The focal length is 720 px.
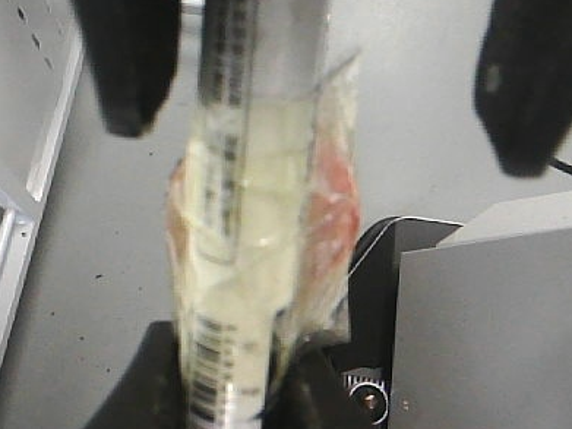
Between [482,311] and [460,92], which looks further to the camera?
[460,92]

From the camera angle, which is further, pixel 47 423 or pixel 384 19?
pixel 384 19

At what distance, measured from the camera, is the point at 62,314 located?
1043 millimetres

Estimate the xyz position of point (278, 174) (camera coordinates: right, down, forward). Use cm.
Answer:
(-0.1, -0.5, 8.4)

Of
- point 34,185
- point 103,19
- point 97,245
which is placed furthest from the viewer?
point 97,245

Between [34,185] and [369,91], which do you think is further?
[369,91]

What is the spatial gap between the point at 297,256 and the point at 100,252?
102.2 centimetres

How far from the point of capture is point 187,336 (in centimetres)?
9.7

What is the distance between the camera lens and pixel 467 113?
46.22 inches

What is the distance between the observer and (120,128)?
0.080m

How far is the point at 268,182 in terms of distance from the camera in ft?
0.277

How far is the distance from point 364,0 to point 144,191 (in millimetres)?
498

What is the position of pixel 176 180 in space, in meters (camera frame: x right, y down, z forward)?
(-0.014, -0.004, 0.091)

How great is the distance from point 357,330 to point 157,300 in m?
0.307

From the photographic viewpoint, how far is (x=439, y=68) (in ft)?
3.928

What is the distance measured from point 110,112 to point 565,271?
57.4cm

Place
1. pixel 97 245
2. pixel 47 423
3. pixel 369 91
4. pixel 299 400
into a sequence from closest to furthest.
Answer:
pixel 299 400 < pixel 47 423 < pixel 97 245 < pixel 369 91

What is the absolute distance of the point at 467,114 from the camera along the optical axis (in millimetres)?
1173

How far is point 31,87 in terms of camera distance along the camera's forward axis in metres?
0.631

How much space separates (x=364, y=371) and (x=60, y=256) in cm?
48.1

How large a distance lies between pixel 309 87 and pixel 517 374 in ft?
1.992

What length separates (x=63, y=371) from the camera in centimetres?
102.0

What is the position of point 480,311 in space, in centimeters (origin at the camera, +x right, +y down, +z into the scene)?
(18.3, 9.1, 70.9)
